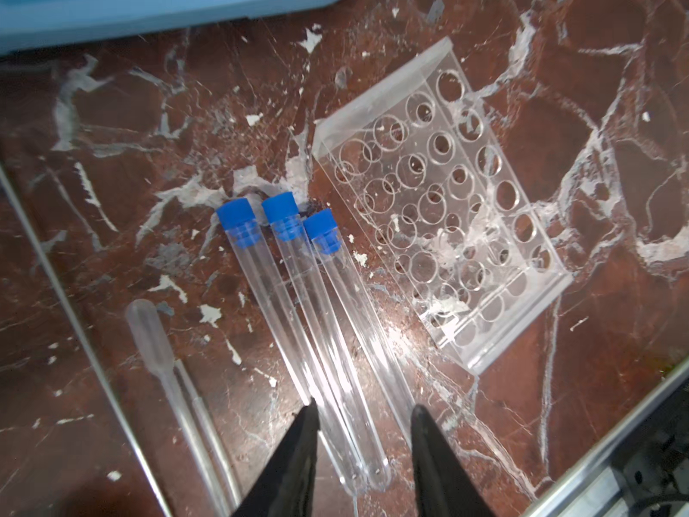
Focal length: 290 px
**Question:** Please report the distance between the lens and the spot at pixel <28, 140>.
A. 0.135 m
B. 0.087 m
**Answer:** A

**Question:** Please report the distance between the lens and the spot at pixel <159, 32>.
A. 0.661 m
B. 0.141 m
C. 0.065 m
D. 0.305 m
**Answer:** B

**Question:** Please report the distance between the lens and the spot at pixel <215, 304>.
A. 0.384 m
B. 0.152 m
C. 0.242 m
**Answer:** B

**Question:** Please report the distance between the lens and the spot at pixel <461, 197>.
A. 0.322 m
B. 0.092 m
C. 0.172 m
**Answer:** C

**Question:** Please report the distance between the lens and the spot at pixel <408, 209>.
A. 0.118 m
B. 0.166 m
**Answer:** B

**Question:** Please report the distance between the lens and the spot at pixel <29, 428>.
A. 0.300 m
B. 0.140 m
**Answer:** B

